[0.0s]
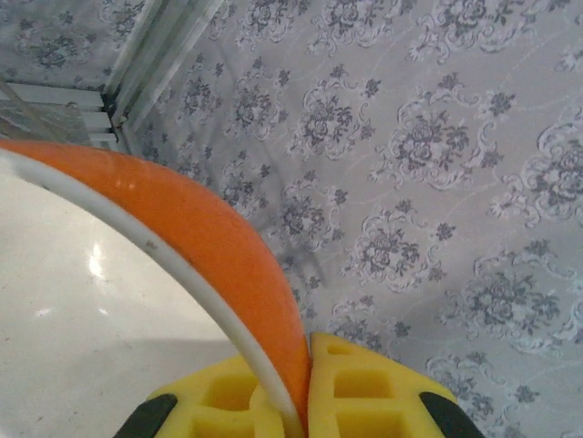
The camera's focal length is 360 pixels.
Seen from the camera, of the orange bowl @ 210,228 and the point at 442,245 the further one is the point at 442,245.
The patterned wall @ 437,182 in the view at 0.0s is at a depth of 9.5 in.
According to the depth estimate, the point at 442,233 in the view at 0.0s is 9.7 in from the camera.
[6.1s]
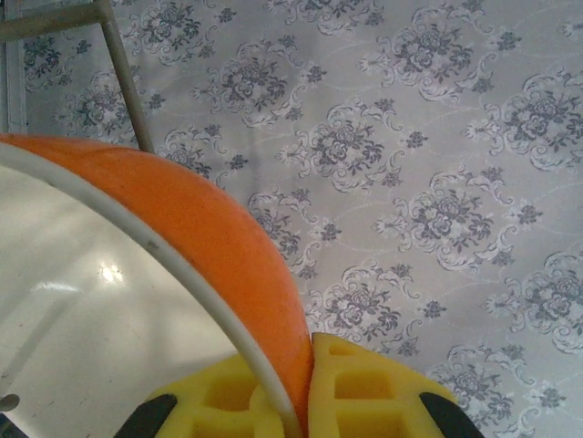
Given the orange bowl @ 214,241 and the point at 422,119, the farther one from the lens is the point at 422,119.
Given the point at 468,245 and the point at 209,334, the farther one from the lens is the point at 468,245.
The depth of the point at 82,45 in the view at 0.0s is 14.6 in.
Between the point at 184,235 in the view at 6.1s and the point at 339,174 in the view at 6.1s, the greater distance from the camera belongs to the point at 339,174 in the view at 6.1s.
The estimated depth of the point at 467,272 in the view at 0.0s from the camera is 9.4 in.
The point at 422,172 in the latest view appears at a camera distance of 9.5 in.
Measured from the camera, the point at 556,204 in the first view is 7.9 in away.
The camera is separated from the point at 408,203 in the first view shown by 10.1 in.
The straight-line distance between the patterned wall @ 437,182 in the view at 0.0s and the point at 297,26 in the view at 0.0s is 6.7 in.
